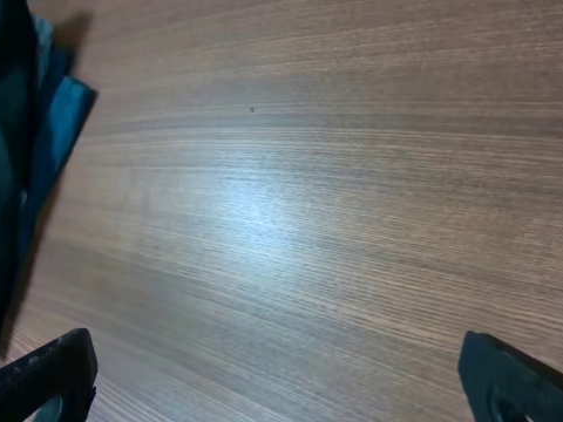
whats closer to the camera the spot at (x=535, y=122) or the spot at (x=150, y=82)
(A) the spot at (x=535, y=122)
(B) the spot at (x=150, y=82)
(A)

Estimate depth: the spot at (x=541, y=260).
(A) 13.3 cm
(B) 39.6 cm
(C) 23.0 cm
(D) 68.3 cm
(C)

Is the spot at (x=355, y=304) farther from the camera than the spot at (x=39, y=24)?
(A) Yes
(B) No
(B)

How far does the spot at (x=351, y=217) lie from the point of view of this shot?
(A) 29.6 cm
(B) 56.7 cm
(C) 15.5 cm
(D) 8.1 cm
(A)

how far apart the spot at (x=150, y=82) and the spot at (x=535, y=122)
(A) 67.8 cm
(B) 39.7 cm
(B)

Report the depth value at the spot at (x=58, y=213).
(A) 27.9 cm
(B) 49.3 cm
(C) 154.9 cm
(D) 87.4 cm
(B)

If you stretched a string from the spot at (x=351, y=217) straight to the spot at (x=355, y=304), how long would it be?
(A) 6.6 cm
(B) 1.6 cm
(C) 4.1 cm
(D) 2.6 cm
(A)

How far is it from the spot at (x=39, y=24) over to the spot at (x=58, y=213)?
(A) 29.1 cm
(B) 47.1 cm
(A)

